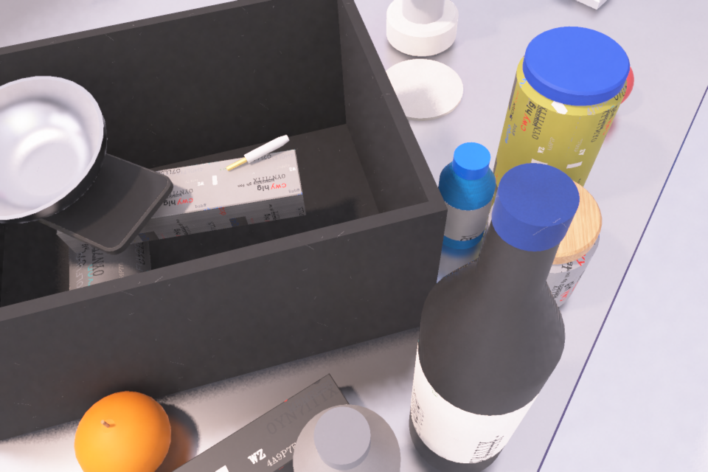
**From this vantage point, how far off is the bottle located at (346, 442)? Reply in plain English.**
Looking through the camera, the bottle located at (346, 442) is about 31.4 cm away.

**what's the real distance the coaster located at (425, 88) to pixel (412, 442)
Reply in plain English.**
In the real scene, the coaster located at (425, 88) and pixel (412, 442) are separated by 39.2 cm, point to point.

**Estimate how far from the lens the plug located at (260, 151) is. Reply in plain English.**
The z-distance from the camera to the plug located at (260, 151) is 49.2 cm.

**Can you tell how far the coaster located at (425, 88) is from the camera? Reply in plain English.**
The camera sees the coaster located at (425, 88) at a depth of 68.1 cm.

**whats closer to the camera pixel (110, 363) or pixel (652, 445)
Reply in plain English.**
Of pixel (110, 363) and pixel (652, 445), nearest the camera position is pixel (110, 363).

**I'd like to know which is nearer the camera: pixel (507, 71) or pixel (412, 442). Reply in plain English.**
Measured from the camera, the closer of pixel (507, 71) and pixel (412, 442) is pixel (412, 442).

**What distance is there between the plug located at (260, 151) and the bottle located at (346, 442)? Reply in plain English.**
Straight-line distance, the plug located at (260, 151) to the bottle located at (346, 442): 26.1 cm.

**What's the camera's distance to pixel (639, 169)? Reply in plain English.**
From where the picture was taken, pixel (639, 169) is about 61.0 cm away.

